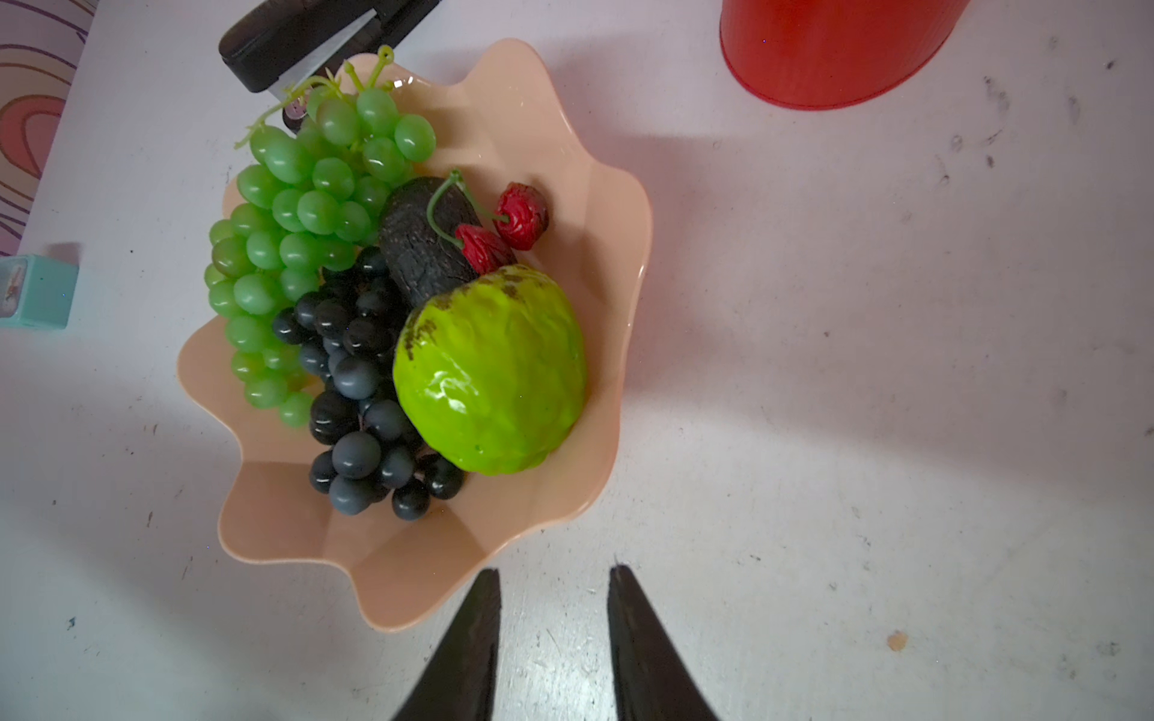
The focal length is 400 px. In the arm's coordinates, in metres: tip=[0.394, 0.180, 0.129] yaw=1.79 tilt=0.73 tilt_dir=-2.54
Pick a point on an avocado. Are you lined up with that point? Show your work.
Avocado: at (418, 250)
Going straight down, the gripper lands at: (624, 514)
Offset right in the image ≈ -0.082 m
Offset up in the image ≈ 0.117 m
Image right, in the arm's axes = (cos(yaw), sin(yaw)) = (cos(1.79), sin(1.79)) = (-0.217, 0.976)
Image up, in the arm's axes = (-sin(yaw), cos(yaw)) = (-0.976, -0.217)
Move = offset right × image right + offset up × image up = -0.082 × (-0.217, 0.976) + 0.117 × (-0.976, -0.217) = (-0.096, -0.105) m
Target = tip + move = (0.394, 0.180) + (-0.096, -0.105) = (0.298, 0.075) m
Distance to move = √((-0.096)² + (-0.105)²) = 0.142 m
Lined up (within 0.02 m)? 0.142 ≥ 0.02, so no
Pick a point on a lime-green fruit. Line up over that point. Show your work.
Lime-green fruit: at (493, 374)
Going straight down, the gripper lands at: (624, 514)
Offset right in the image ≈ -0.025 m
Offset up in the image ≈ 0.053 m
Image right, in the arm's axes = (cos(yaw), sin(yaw)) = (cos(1.79), sin(1.79)) = (-0.217, 0.976)
Image up, in the arm's axes = (-sin(yaw), cos(yaw)) = (-0.976, -0.217)
Move = offset right × image right + offset up × image up = -0.025 × (-0.217, 0.976) + 0.053 × (-0.976, -0.217) = (-0.046, -0.036) m
Target = tip + move = (0.394, 0.180) + (-0.046, -0.036) = (0.348, 0.144) m
Distance to move = √((-0.046)² + (-0.036)²) = 0.058 m
Lined up before moving (within 0.02 m)? 0.058 ≥ 0.02, so no
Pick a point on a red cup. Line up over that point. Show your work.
Red cup: at (824, 50)
Going straight down, the gripper lands at: (624, 514)
Offset right in the image ≈ 0.100 m
Offset up in the image ≈ 0.186 m
Image right, in the arm's axes = (cos(yaw), sin(yaw)) = (cos(1.79), sin(1.79)) = (-0.217, 0.976)
Image up, in the arm's axes = (-sin(yaw), cos(yaw)) = (-0.976, -0.217)
Move = offset right × image right + offset up × image up = 0.100 × (-0.217, 0.976) + 0.186 × (-0.976, -0.217) = (-0.203, 0.057) m
Target = tip + move = (0.394, 0.180) + (-0.203, 0.057) = (0.191, 0.237) m
Distance to move = √((-0.203)² + 0.057²) = 0.211 m
Lined up before moving (within 0.02 m)? 0.211 ≥ 0.02, so no
